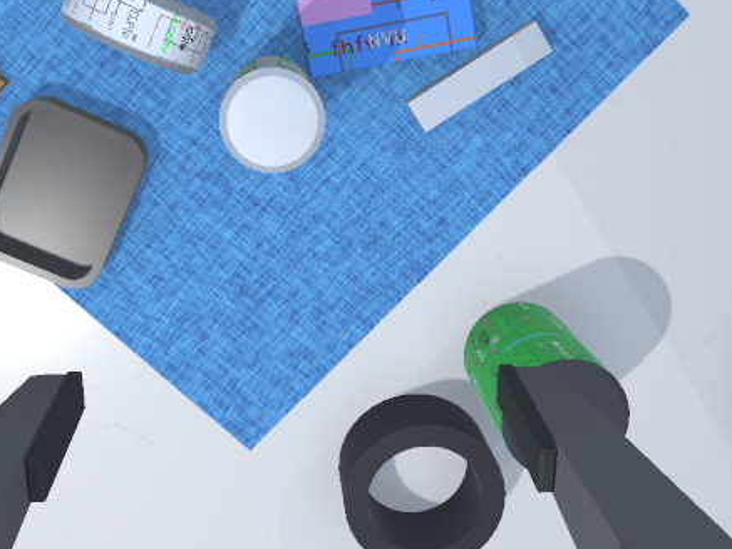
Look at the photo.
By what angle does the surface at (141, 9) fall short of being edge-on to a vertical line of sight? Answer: approx. 84 degrees
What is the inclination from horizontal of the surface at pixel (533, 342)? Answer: approx. 90 degrees
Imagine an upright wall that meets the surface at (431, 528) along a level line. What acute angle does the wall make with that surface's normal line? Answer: approx. 90 degrees
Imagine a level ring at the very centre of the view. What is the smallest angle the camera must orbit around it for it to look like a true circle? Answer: approx. 18 degrees
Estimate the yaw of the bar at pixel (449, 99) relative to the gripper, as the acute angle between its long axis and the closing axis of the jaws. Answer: approx. 32 degrees
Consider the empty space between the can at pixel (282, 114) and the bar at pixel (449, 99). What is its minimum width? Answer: approx. 0.059 meters
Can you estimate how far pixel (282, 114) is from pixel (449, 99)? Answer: approx. 0.161 meters
